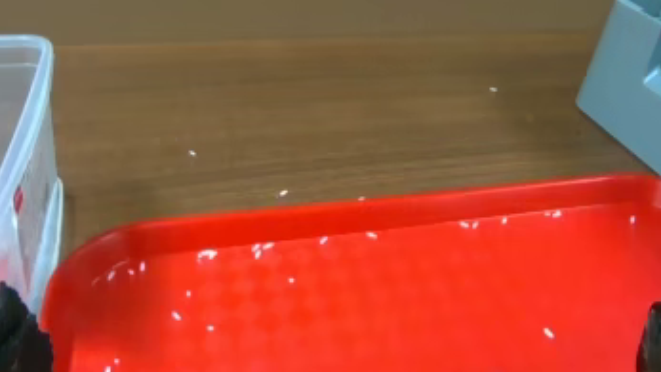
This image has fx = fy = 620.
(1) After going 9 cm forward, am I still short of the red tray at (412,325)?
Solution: yes
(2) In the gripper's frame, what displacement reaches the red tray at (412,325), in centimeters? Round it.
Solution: It's 4 cm to the right, 16 cm down and 17 cm forward in the gripper's frame.
